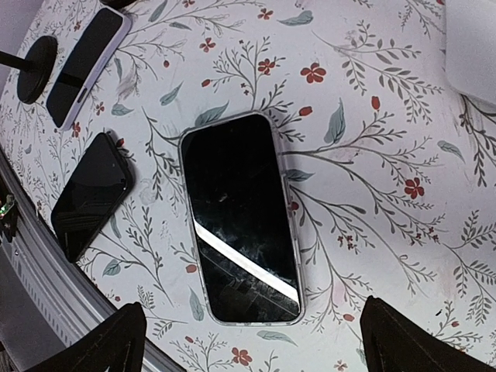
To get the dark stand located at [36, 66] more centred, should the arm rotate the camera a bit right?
no
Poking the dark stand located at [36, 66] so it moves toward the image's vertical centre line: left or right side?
left
